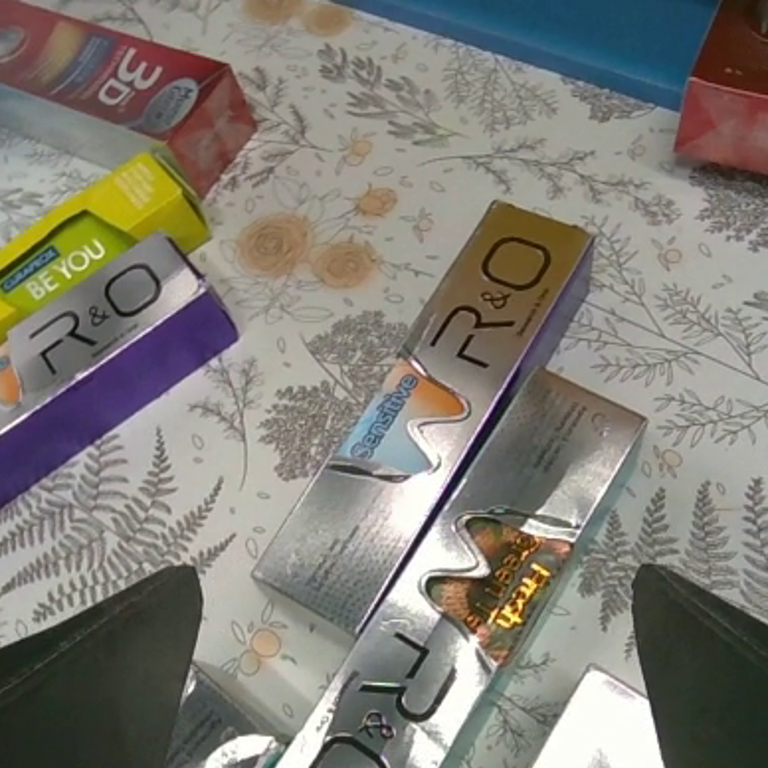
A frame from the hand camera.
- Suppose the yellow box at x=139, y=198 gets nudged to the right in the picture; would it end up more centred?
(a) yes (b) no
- (a)
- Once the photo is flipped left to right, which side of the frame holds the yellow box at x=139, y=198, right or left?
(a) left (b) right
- (b)
